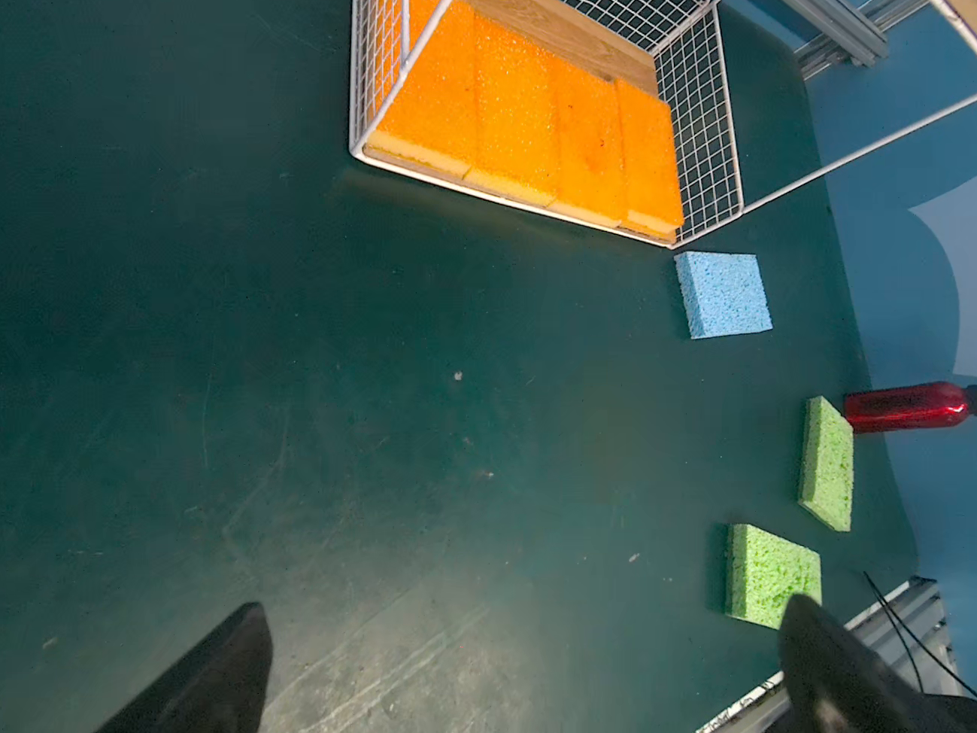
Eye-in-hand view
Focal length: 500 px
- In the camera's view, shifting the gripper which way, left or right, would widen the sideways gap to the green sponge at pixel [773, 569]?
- Left.
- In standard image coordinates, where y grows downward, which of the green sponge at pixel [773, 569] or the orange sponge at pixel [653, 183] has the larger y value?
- The green sponge.
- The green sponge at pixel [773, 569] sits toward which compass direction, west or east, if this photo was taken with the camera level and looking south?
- West.
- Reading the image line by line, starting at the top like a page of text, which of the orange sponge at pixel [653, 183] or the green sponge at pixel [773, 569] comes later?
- The green sponge.
